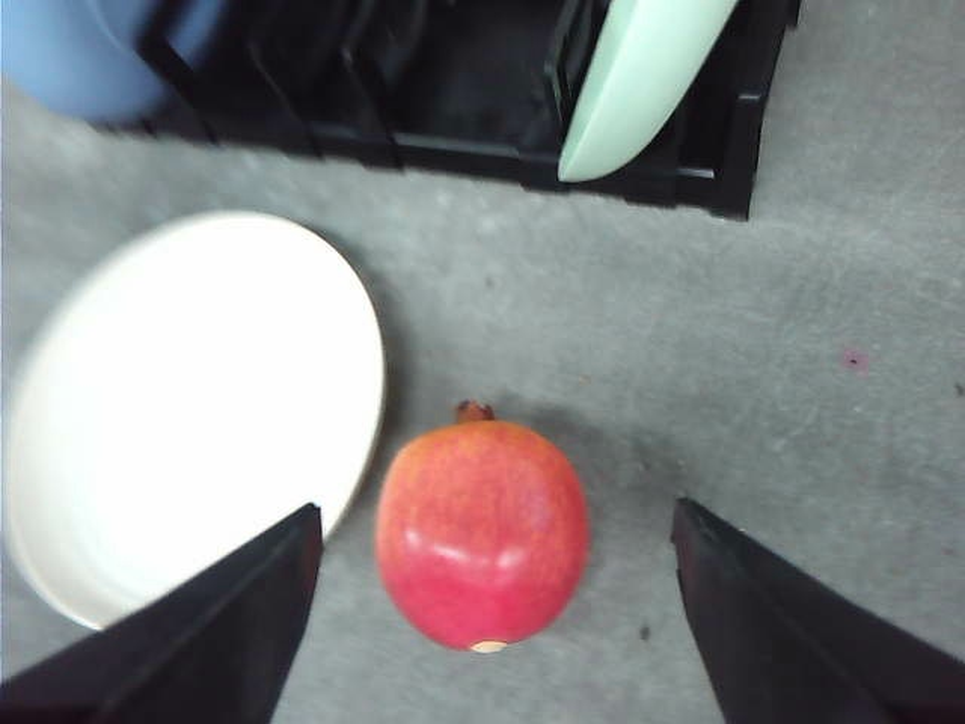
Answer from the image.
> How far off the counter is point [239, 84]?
0.017 m.
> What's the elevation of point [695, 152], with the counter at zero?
0.025 m.
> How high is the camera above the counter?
0.284 m.
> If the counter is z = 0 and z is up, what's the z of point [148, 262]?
0.021 m.
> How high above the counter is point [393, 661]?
0.000 m.
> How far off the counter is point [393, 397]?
0.000 m.
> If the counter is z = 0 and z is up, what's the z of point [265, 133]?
0.015 m.
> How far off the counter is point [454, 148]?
0.019 m.
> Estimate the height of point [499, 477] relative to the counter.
0.069 m.
